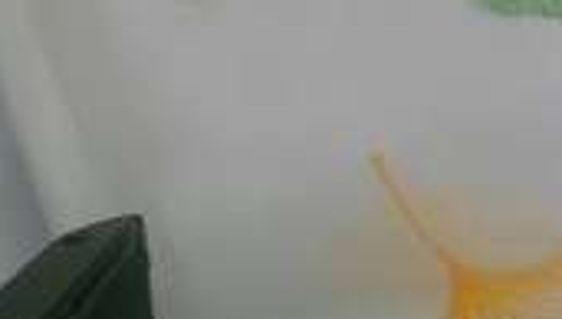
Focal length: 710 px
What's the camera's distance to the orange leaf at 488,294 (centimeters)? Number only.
14.2
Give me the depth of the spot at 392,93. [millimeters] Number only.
158
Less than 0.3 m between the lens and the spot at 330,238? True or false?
true
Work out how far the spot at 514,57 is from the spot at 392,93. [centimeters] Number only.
3.4
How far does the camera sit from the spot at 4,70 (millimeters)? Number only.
144
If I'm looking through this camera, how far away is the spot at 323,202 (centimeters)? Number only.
14.4
